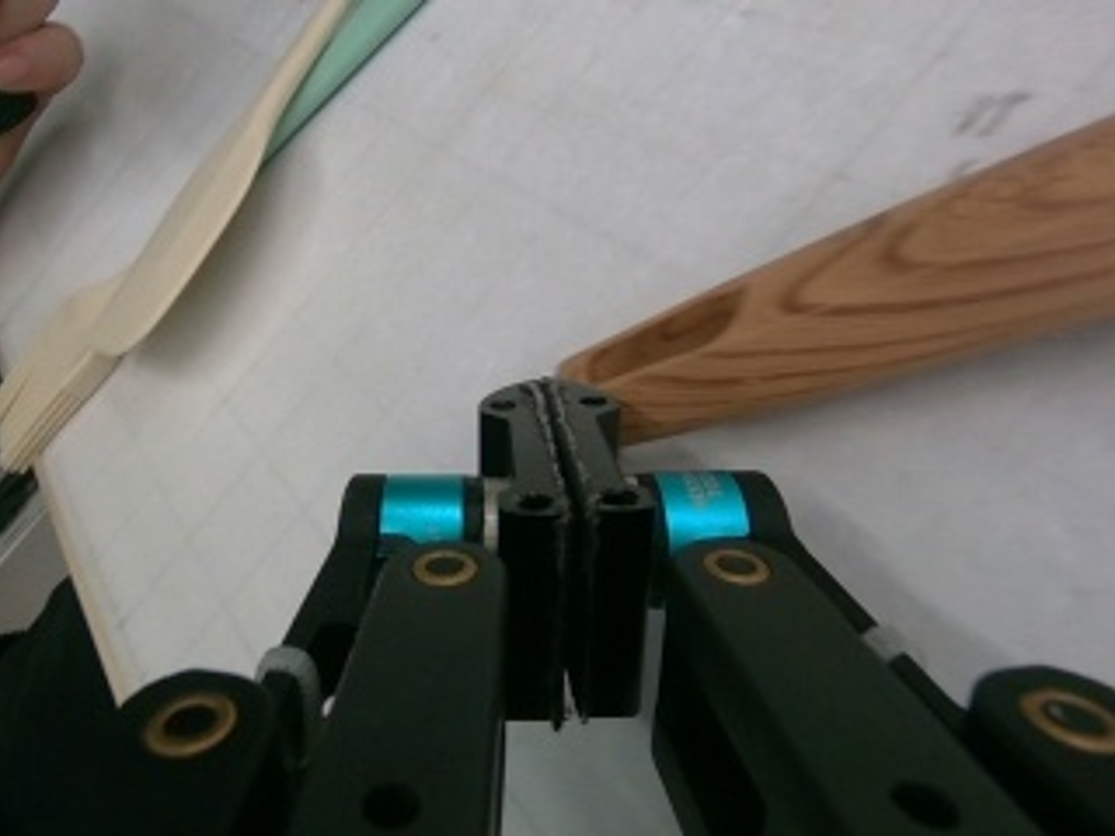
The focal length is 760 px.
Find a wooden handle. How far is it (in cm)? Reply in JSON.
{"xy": [1057, 242], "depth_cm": 6.7}
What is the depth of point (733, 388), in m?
0.085
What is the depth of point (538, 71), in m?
0.155
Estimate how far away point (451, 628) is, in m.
0.059
